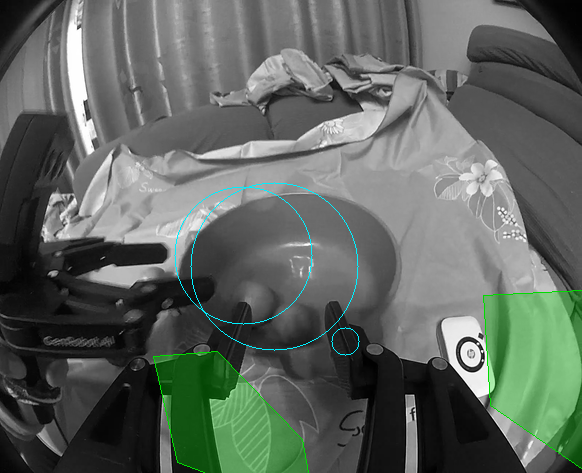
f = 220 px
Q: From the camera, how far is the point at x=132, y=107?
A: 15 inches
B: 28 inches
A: B
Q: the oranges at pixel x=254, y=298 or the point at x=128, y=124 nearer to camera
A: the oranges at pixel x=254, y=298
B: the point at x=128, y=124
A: A
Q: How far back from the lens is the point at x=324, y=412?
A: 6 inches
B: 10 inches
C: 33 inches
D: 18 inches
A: A
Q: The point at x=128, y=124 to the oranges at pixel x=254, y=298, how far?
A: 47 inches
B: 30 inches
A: A
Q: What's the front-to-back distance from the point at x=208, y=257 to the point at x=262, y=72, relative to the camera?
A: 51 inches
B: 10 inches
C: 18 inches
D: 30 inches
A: B
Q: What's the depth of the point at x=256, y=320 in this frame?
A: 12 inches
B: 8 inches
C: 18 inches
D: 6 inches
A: B
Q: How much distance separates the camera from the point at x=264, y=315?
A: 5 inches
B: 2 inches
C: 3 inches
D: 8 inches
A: D
